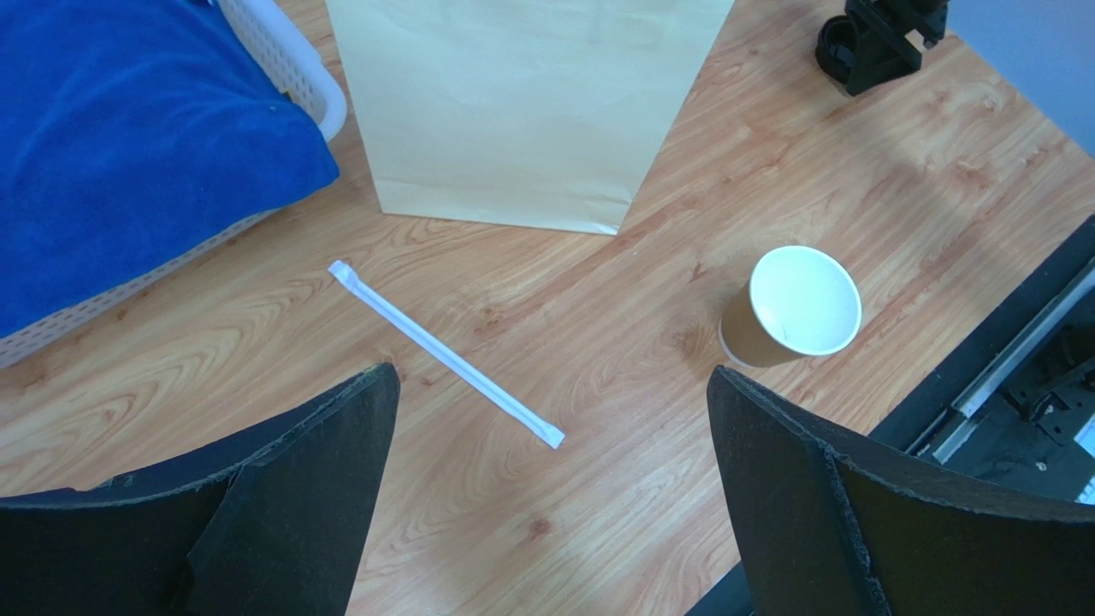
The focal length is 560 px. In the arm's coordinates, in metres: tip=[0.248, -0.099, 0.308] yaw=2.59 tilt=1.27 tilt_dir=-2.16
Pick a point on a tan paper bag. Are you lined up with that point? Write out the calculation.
Tan paper bag: at (518, 95)
Going straight down, the gripper lands at: (510, 487)
Error right in the picture ≈ -0.010 m
Error up in the picture ≈ 0.215 m
Picture right, in the arm's axes = (cos(yaw), sin(yaw)) = (cos(2.59), sin(2.59)) = (-0.852, 0.524)
Picture up, in the arm's axes = (-sin(yaw), cos(yaw)) = (-0.524, -0.852)
Move = error right * picture right + error up * picture up = -0.010 * (-0.852, 0.524) + 0.215 * (-0.524, -0.852) = (-0.104, -0.188) m
Target = tip + move = (0.248, -0.099) + (-0.104, -0.188) = (0.144, -0.287) m
Length of the move = sqrt((-0.104)^2 + (-0.188)^2) = 0.215 m
Lined up (within 0.02 m)? 0.215 >= 0.02, so no
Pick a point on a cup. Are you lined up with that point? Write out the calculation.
Cup: at (792, 315)
Going straight down, the gripper lands at: (510, 487)
Error right in the picture ≈ 0.211 m
Error up in the picture ≈ 0.125 m
Picture right, in the arm's axes = (cos(yaw), sin(yaw)) = (cos(2.59), sin(2.59)) = (-0.852, 0.524)
Picture up, in the arm's axes = (-sin(yaw), cos(yaw)) = (-0.524, -0.852)
Move = error right * picture right + error up * picture up = 0.211 * (-0.852, 0.524) + 0.125 * (-0.524, -0.852) = (-0.245, 0.004) m
Target = tip + move = (0.248, -0.099) + (-0.245, 0.004) = (0.003, -0.095) m
Length of the move = sqrt((-0.245)^2 + 0.004^2) = 0.245 m
Lined up (within 0.02 m)? 0.245 >= 0.02, so no
